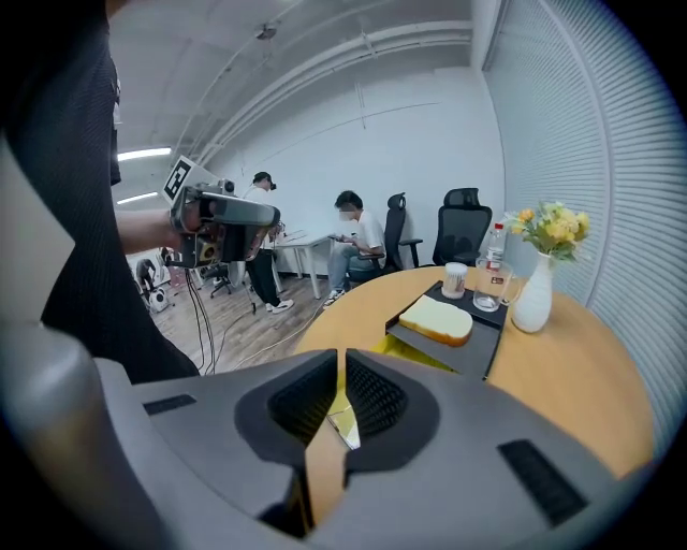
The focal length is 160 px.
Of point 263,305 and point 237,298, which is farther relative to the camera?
point 237,298

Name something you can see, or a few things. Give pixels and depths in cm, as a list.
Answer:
- yellow container (415, 355): 30.4 cm

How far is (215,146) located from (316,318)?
3.470 meters

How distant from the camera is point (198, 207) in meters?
0.161

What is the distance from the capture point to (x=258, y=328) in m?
1.639

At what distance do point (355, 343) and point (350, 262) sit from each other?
1.277m

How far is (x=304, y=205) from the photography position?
7.365 ft

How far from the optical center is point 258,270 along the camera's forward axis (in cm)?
168.5

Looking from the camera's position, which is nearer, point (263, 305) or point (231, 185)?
point (231, 185)

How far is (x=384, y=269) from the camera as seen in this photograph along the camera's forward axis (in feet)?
5.142

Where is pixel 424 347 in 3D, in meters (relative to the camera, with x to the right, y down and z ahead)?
(0.146, 0.139, 0.261)

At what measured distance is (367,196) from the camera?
1.810 metres

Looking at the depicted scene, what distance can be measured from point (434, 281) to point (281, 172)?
8.620 feet

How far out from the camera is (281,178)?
88.89 inches

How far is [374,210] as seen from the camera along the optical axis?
1837mm

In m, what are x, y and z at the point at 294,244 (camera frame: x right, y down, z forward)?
(-0.605, -0.326, 1.916)

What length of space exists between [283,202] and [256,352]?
2153 millimetres

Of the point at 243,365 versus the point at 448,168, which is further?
the point at 448,168
